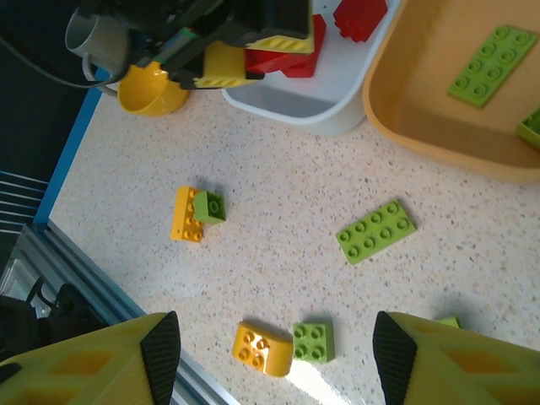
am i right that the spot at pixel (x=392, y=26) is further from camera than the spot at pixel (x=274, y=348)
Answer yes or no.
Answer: no
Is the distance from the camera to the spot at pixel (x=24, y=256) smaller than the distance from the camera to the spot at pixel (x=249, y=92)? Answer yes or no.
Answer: no
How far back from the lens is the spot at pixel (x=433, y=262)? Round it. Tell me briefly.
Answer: It's roughly 27 centimeters from the lens.
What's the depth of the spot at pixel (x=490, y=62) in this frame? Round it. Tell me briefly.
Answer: Looks like 27 centimeters.
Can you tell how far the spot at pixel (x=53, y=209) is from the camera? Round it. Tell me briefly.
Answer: About 60 centimeters from the camera.
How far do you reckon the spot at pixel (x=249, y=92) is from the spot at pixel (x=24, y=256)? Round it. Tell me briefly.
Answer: That's roughly 55 centimeters.
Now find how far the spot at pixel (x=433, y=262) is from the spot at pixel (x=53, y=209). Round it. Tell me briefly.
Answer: approx 63 centimeters
